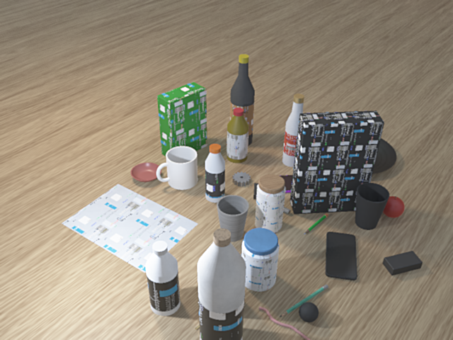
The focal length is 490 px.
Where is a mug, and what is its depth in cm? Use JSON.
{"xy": [180, 171], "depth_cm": 139.4}
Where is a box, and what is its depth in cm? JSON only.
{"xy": [182, 117], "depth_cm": 148.3}
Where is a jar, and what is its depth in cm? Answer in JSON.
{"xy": [260, 258], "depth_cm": 106.4}
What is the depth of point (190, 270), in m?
1.184
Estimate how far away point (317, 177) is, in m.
1.281
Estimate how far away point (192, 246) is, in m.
1.249
